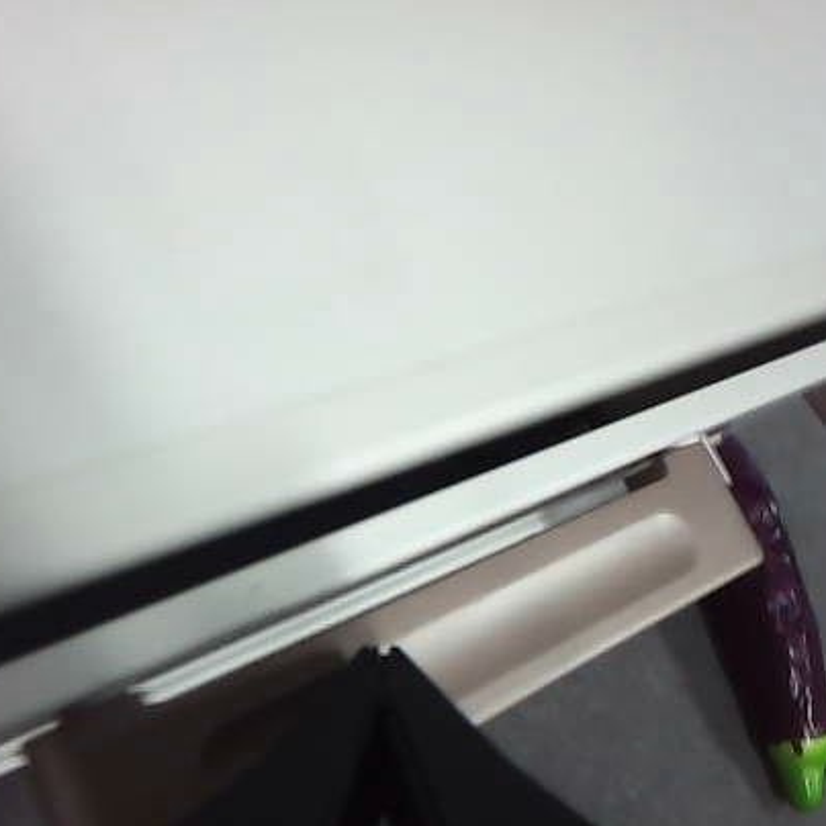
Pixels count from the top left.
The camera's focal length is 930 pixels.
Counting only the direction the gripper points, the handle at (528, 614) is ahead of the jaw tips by 27 mm.
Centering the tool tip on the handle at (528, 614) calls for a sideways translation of 23 mm right.
